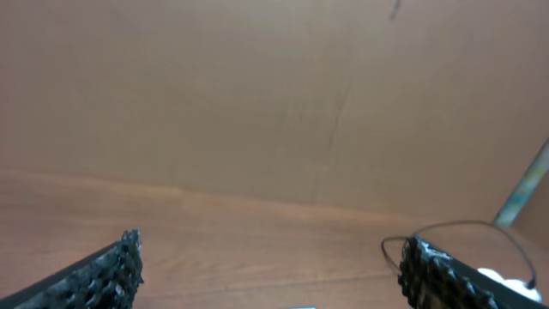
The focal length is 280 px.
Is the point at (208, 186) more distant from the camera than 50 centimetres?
Yes

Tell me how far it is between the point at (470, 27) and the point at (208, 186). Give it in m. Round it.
Straight line: 0.79 metres.

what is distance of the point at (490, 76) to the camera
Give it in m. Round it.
About 0.76 metres from the camera.

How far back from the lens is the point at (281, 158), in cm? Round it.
The camera is 75 centimetres from the point at (281, 158).

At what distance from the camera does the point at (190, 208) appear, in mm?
Its depth is about 662 millimetres.

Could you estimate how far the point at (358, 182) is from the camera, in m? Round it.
It's about 0.82 metres away.

